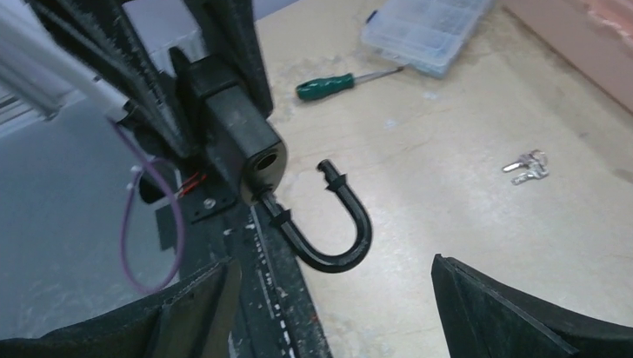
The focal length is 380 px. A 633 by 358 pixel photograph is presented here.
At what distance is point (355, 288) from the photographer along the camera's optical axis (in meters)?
0.419

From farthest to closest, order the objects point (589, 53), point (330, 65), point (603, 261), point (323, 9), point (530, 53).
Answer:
point (323, 9) > point (330, 65) > point (530, 53) > point (589, 53) > point (603, 261)

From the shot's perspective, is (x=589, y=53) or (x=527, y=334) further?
(x=589, y=53)

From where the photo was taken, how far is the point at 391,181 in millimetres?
468

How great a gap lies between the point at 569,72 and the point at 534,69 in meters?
0.043

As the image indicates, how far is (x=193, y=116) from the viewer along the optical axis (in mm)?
156

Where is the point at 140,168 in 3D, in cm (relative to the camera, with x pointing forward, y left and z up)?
(58.4, 26.4, 1.6)

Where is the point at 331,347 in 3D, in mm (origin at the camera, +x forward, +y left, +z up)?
(398, -16, -178)

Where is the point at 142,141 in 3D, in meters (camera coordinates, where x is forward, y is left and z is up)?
(0.458, 0.205, 0.045)

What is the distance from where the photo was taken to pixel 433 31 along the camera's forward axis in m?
0.512

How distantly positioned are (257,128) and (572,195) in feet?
1.293

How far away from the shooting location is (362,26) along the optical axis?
612 millimetres

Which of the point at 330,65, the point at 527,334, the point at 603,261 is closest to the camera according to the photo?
the point at 527,334

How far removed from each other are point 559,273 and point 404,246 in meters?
0.159

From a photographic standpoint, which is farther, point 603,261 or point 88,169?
point 88,169

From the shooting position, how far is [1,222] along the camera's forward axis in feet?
2.036

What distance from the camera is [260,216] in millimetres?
497

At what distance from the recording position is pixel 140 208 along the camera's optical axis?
55.2cm

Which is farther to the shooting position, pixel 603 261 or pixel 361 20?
pixel 361 20

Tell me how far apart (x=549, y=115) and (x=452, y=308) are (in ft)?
1.456

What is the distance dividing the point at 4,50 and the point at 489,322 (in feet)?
2.605

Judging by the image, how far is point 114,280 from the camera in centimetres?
50.9

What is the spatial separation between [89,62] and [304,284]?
1.091ft
